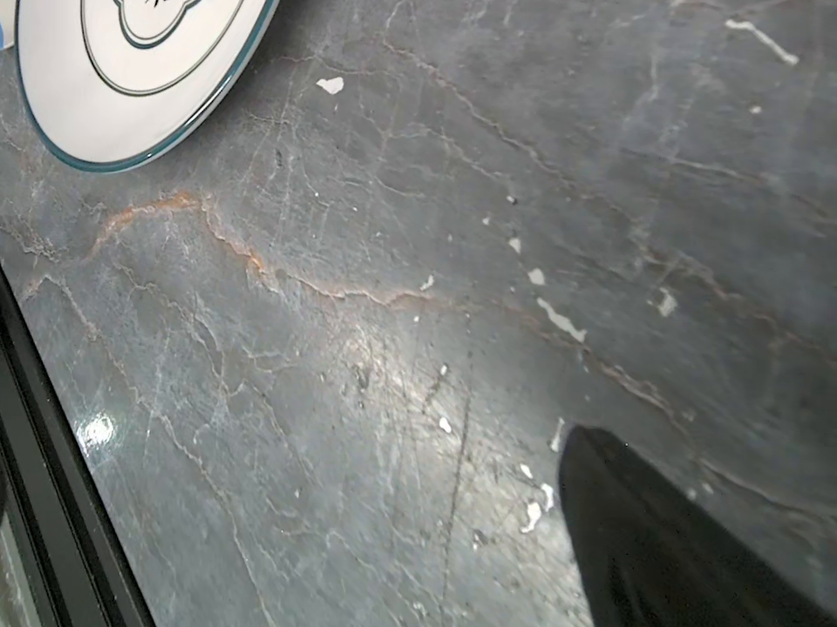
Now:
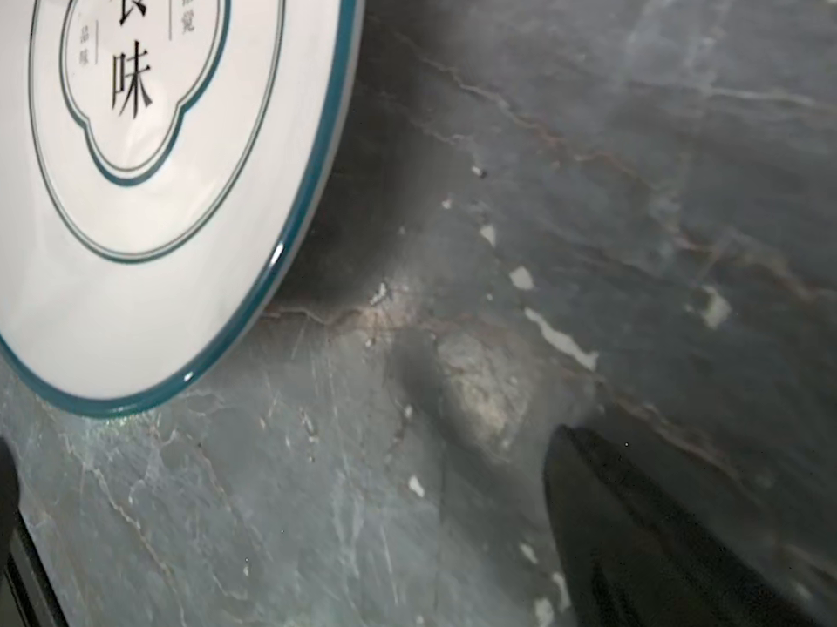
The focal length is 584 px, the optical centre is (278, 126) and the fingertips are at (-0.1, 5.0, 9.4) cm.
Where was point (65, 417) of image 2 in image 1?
[137, 373]
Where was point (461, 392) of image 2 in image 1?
[485, 356]
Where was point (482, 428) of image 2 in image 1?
[499, 382]
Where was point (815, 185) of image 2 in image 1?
[734, 226]
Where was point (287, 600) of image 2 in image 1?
[331, 515]
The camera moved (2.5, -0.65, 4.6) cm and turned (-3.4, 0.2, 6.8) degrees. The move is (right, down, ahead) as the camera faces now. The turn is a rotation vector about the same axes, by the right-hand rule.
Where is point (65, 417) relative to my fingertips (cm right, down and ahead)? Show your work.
Same point in image 1: (137, 373)
Lens distortion: small
Without the rotation = (137, 373) rotated by (3.4, -0.2, -6.8) degrees = (166, 348)
Parallax in x = 166 - 65 = 101 px
Pixels from centre = 166 - 278 = -112 px
Depth = (focal length * move right - pixels from centre * move ahead) / parallax = (584 * 2.5 - (-112) * 4.6) / 101 = (1460 - (-515.2)) / 101 = 1975.2 / 101 = 19.6 cm
Right of the camera ≈ -7.1 cm
Down from the camera ≈ 9.2 cm
From the fingertips = (right, down, depth) - fingertips = (-7.1, 9.2, 19.6) - (-0.1, 5.0, 9.4) = (-7.0, 4.2, 10.2) cm
Between the fingers? no
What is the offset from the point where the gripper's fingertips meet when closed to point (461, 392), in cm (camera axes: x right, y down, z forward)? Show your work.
Same point in image 1: (485, 356)
Lens distortion: small
Without the rotation = (485, 356) rotated by (3.4, -0.2, -6.8) degrees = (502, 291)
Parallax in y = 291 - 392 = -101 px
Pixels from centre = 291 - 126 = 165 px
Depth = (focal length * move down - pixels from centre * move ahead) / parallax = (584 * (-0.65) - 165 * 4.6) / (-101) = (-379.6 - 759) / (-101) = -1138.6 / (-101) = 11.3 cm
Right of the camera ≈ 3.6 cm
Down from the camera ≈ 4.8 cm
From the fingertips = (right, down, depth) - fingertips = (3.6, 4.8, 11.3) - (-0.1, 5.0, 9.4) = (3.7, -0.2, 1.9) cm
Between the fingers? no
